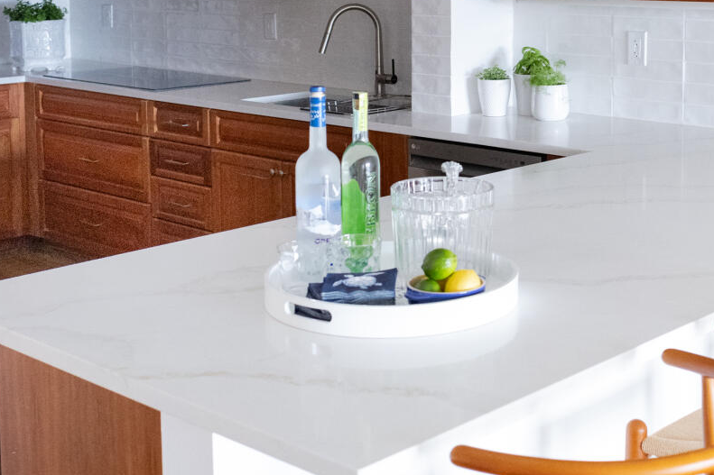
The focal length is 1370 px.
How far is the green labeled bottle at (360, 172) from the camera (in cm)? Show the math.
Endpoints: (361, 91), (360, 274)
Real size ≈ 32.5 cm
Size in pixels = √((361 - 360)² + (274 - 91)²) = 183 px
Distance from the camera = focal length × real size / size in pixels = 1370 × 32.5 / 183 = 243.3 cm
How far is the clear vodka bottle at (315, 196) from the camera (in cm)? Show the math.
Endpoints: (319, 86), (318, 280)
Real size ≈ 35.2 cm
Size in pixels = √((319 - 318)² + (280 - 86)²) = 194 px
Distance from the camera = focal length × real size / size in pixels = 1370 × 35.2 / 194 = 248.6 cm
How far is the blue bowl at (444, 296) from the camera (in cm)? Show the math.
Endpoints: (405, 294), (484, 290)
Real size ≈ 12.7 cm
Size in pixels = √((484 - 405)² + (294 - 290)²) = 79 px
Distance from the camera = focal length × real size / size in pixels = 1370 × 12.7 / 79 = 220.2 cm
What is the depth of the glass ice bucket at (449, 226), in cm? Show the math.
Endpoints: (456, 162), (408, 281)
Real size ≈ 22.0 cm
Size in pixels = √((456 - 408)² + (281 - 162)²) = 128 px
Distance from the camera = focal length × real size / size in pixels = 1370 × 22.0 / 128 = 235.5 cm
